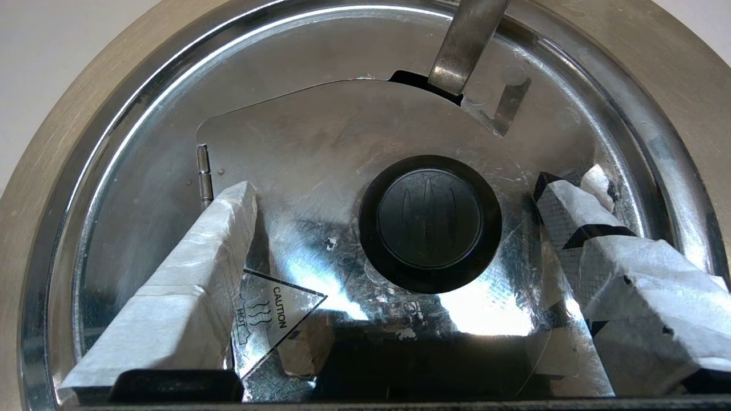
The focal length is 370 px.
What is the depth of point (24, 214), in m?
0.153
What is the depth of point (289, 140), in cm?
13.9
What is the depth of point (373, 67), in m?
0.153
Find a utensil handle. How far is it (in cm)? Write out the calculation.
Location: (466, 45)
Edge pixels: (447, 32), (484, 49)
Size in pixels = √((484 − 447)² + (49 − 32)²) = 41 px
Real size ≈ 1.4 cm
Depth = focal length × real size ÷ size in pixels = 370 × 1.4 ÷ 41 = 12.6 cm
